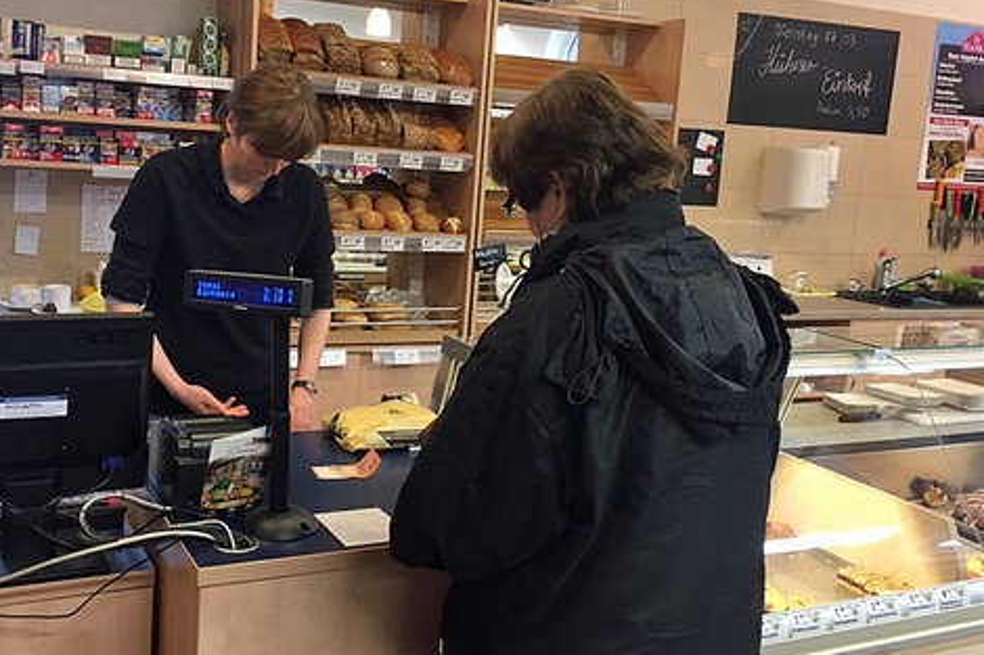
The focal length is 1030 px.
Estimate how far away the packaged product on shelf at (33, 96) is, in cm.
372.1
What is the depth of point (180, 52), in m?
3.930
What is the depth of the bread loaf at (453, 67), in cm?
423.4
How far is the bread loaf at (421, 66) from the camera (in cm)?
418.4
